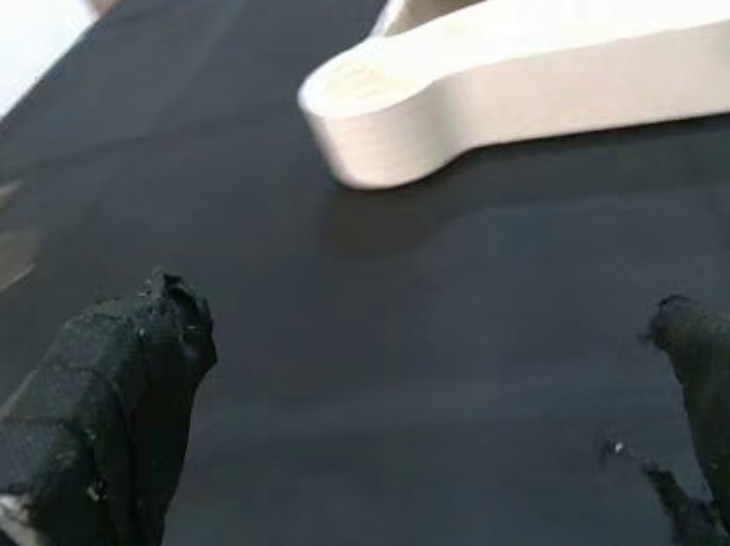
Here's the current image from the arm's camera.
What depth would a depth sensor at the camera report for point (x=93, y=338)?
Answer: About 3.2 in.
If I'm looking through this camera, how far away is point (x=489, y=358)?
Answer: About 8.1 in.
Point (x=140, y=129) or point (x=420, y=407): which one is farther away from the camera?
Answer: Point (x=140, y=129).
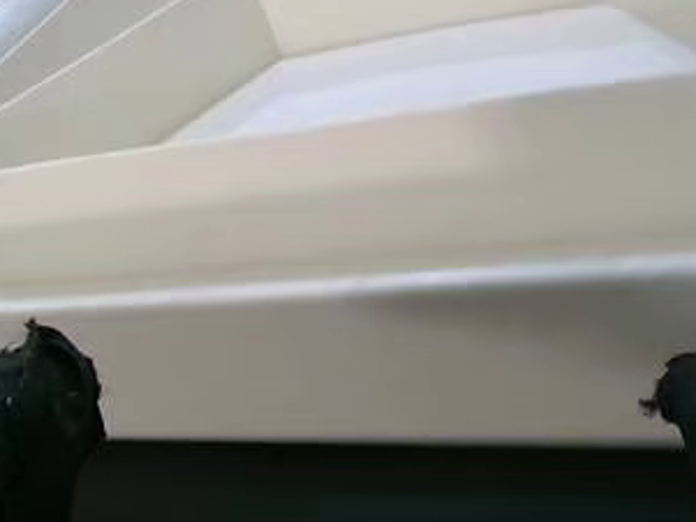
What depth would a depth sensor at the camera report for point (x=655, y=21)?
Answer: About 8.8 in.
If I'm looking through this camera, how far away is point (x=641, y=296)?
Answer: About 4.4 in.
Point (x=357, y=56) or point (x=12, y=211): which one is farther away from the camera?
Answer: Point (x=357, y=56).
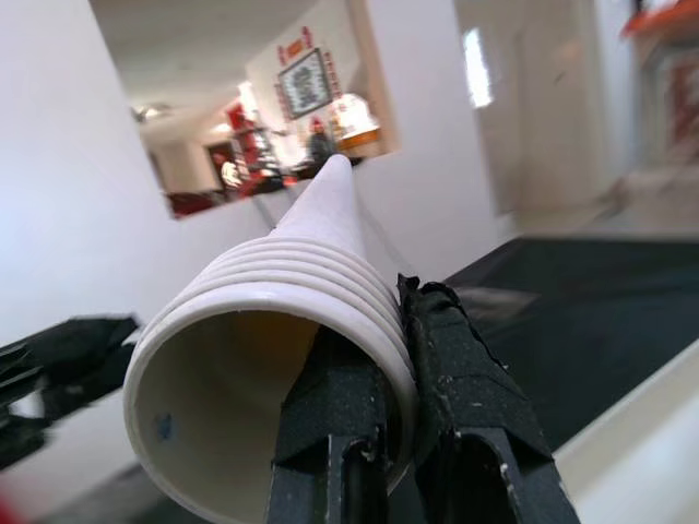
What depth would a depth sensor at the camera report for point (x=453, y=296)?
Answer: About 3.4 in.
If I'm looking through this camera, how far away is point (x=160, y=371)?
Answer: About 3.0 in.
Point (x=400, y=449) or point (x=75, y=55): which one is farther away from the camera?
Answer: Point (x=75, y=55).
